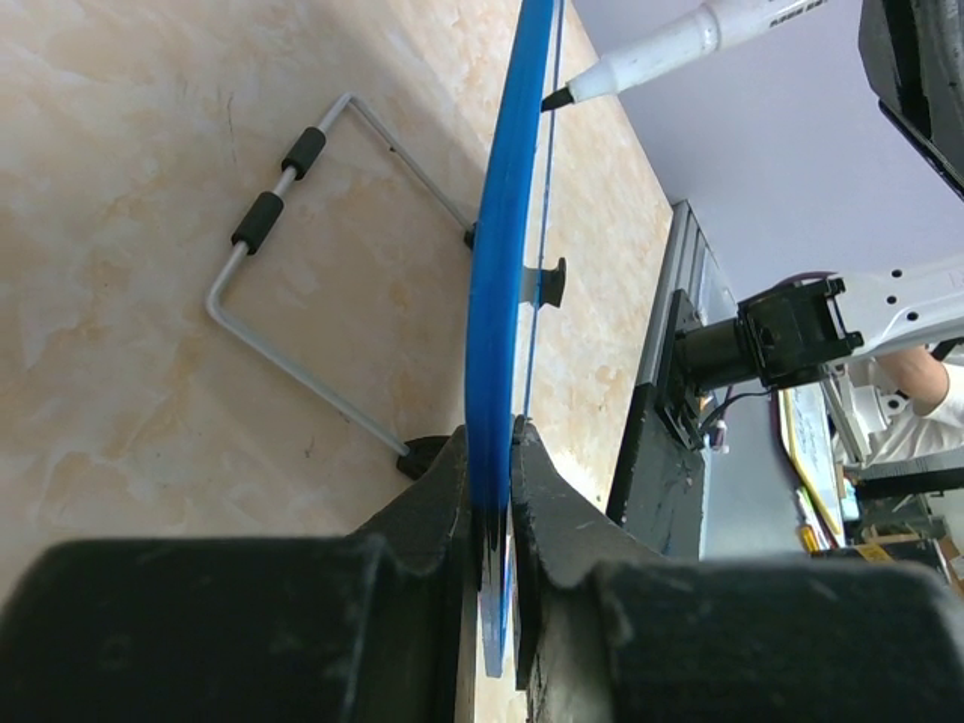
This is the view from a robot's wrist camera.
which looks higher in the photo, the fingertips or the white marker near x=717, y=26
the white marker near x=717, y=26
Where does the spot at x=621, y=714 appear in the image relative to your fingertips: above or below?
below
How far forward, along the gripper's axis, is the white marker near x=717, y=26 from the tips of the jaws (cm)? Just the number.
3.9
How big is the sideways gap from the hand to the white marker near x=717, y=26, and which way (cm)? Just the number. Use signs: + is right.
4.2
